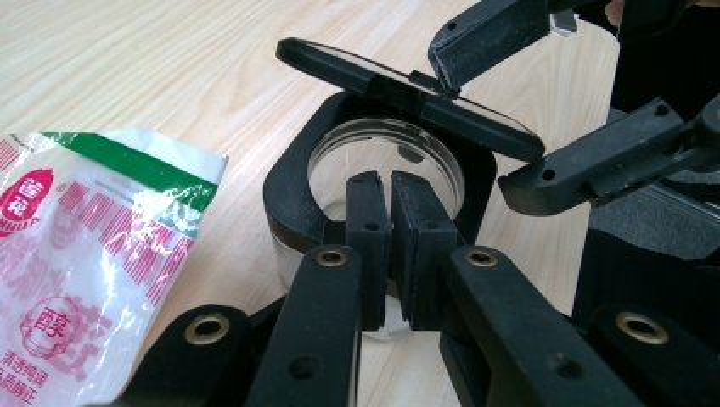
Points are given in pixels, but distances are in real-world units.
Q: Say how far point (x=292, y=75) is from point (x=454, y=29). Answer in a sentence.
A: The vector from point (x=292, y=75) to point (x=454, y=29) has a length of 6.9 inches.
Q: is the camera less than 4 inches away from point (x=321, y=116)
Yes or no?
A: no
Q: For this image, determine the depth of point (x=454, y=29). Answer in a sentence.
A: From where the picture was taken, point (x=454, y=29) is about 4.9 inches away.
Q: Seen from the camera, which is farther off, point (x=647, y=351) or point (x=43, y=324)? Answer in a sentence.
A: Of point (x=647, y=351) and point (x=43, y=324), the one with the larger depth is point (x=43, y=324).
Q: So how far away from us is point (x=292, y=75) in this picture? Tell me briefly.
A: Along the camera's viewing axis, point (x=292, y=75) is 10.9 inches out.
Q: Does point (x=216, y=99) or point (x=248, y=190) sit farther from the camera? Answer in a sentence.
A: Between point (x=216, y=99) and point (x=248, y=190), the object deeper in the scene is point (x=216, y=99).
